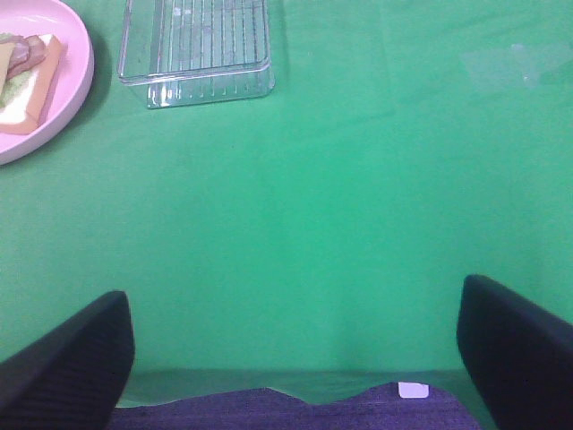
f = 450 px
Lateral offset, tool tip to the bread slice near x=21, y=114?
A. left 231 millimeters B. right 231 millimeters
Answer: A
